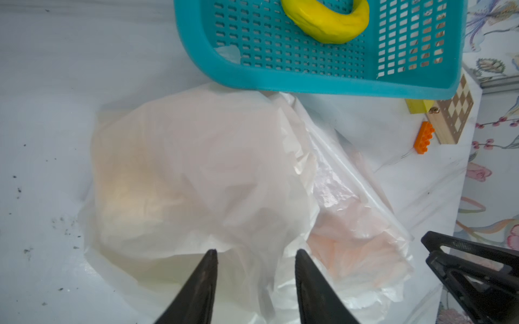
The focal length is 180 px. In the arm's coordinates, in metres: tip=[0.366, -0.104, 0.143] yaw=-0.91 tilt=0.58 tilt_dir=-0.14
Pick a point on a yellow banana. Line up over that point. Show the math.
Yellow banana: at (332, 27)
Spot straight below the gripper: (206, 195)
Gap right in the picture ≈ 0.155 m
Gap up in the picture ≈ 0.195 m
Picture right, in the arm's axes = (cos(yaw), sin(yaw)) = (cos(-0.91), sin(-0.91)) = (0.614, -0.790)
Picture up, in the arm's axes = (-sin(yaw), cos(yaw)) = (0.790, 0.614)
Move = gap right × picture right + gap up × picture up = 0.155 × (0.614, -0.790) + 0.195 × (0.790, 0.614) = (0.249, -0.003) m
Target = tip + move = (0.366, -0.104) + (0.249, -0.003) = (0.615, -0.107) m
Distance to move = √(0.249² + (-0.003)²) = 0.249 m
Already lined up (within 0.02 m)? 0.249 ≥ 0.02, so no
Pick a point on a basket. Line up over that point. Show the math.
Basket: at (402, 60)
Spot straight below the gripper: (206, 195)
Gap right in the picture ≈ 0.293 m
Gap up in the picture ≈ 0.176 m
Picture right, in the arm's axes = (cos(yaw), sin(yaw)) = (cos(-0.91), sin(-0.91)) = (0.614, -0.790)
Picture up, in the arm's axes = (-sin(yaw), cos(yaw)) = (0.790, 0.614)
Move = gap right × picture right + gap up × picture up = 0.293 × (0.614, -0.790) + 0.176 × (0.790, 0.614) = (0.319, -0.123) m
Target = tip + move = (0.366, -0.104) + (0.319, -0.123) = (0.685, -0.227) m
Distance to move = √(0.319² + (-0.123)²) = 0.342 m
Already lined up (within 0.02 m)? 0.342 ≥ 0.02, so no
